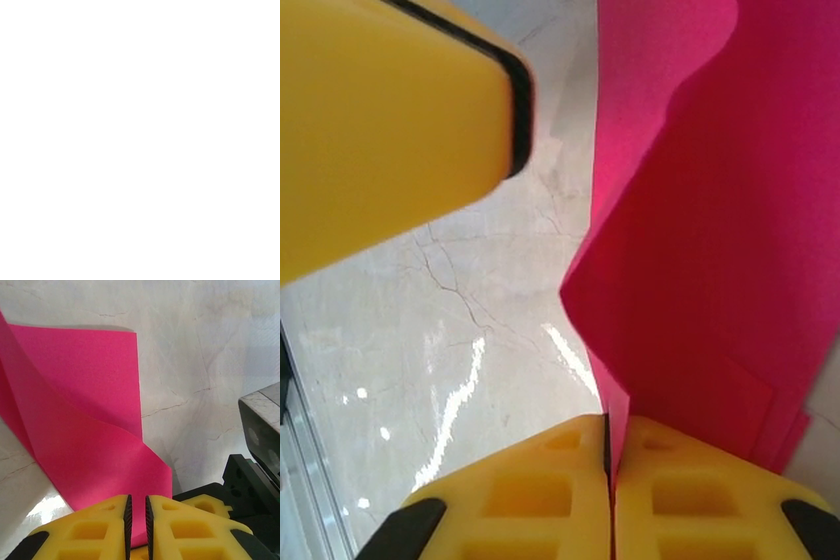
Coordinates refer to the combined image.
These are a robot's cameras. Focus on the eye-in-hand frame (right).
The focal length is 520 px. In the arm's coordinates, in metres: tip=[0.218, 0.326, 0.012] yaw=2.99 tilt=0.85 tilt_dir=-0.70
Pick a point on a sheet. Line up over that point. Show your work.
Sheet: at (771, 196)
Spot straight below the gripper: (635, 435)
Offset right in the picture ≈ 0.029 m
Offset up in the picture ≈ 0.043 m
Picture right, in the arm's axes = (cos(yaw), sin(yaw)) = (cos(2.99), sin(2.99)) = (-0.989, 0.151)
Picture up, in the arm's axes = (-sin(yaw), cos(yaw)) = (-0.151, -0.989)
Move = offset right × picture right + offset up × picture up = 0.029 × (-0.989, 0.151) + 0.043 × (-0.151, -0.989) = (-0.035, -0.038) m
Goal = tip + move = (0.218, 0.326) + (-0.035, -0.038) = (0.183, 0.288) m
Distance to move = √((-0.035)² + (-0.038)²) = 0.052 m
Lined up before the move (within 0.02 m)? 0.052 ≥ 0.02, so no
